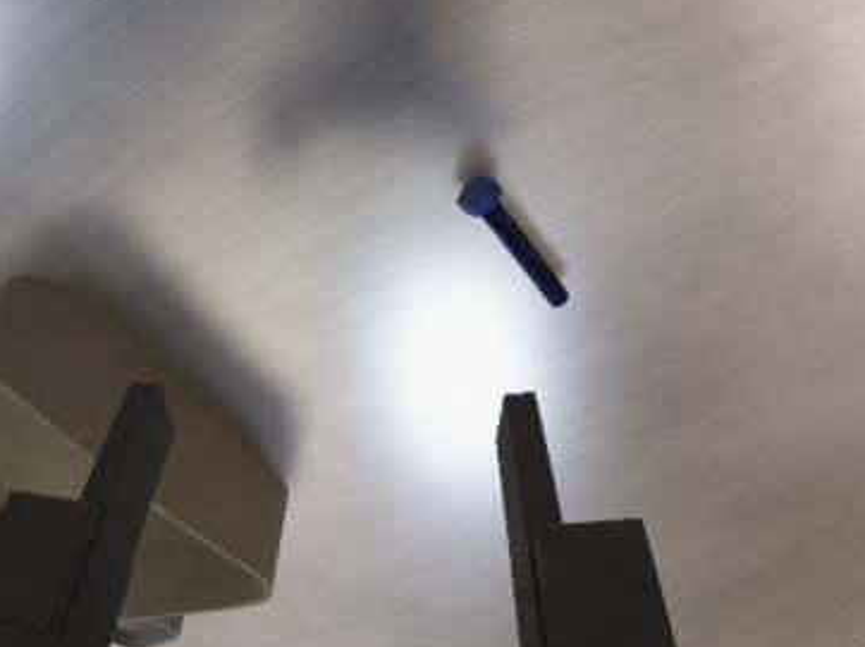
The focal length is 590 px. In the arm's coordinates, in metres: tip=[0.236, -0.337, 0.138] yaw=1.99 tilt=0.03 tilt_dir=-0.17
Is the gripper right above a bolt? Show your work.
Bolt: pixel (486, 204)
Going straight down, the gripper lands at: (354, 250)
Offset right in the image ~ 0.031 m
Offset up in the image ~ 0.019 m
Image right, in the arm's axes = (cos(yaw), sin(yaw)) = (cos(1.99), sin(1.99)) = (-0.407, 0.913)
Image up, in the arm's axes = (-sin(yaw), cos(yaw)) = (-0.913, -0.407)
Move = offset right * image right + offset up * image up = 0.031 * (-0.407, 0.913) + 0.019 * (-0.913, -0.407) = (-0.030, 0.021) m
New position = tip + move = (0.236, -0.337) + (-0.030, 0.021) = (0.206, -0.316) m
Distance to move = sqrt((-0.030)**2 + 0.021**2) = 0.037 m
Lined up (within 0.02 m)? 0.037 >= 0.02, so no
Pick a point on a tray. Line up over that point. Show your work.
Tray: pixel (75, 395)
Going straight down, the gripper lands at: (354, 250)
Offset right in the image ~ -0.078 m
Offset up in the image ~ -0.030 m
Image right, in the arm's axes = (cos(yaw), sin(yaw)) = (cos(1.99), sin(1.99)) = (-0.407, 0.913)
Image up, in the arm's axes = (-sin(yaw), cos(yaw)) = (-0.913, -0.407)
Move = offset right * image right + offset up * image up = -0.078 * (-0.407, 0.913) + (-0.030) * (-0.913, -0.407) = (0.059, -0.059) m
New position = tip + move = (0.236, -0.337) + (0.059, -0.059) = (0.295, -0.396) m
Distance to move = sqrt(0.059**2 + (-0.059)**2) = 0.083 m
Lined up before the move (within 0.02 m)? 0.083 >= 0.02, so no
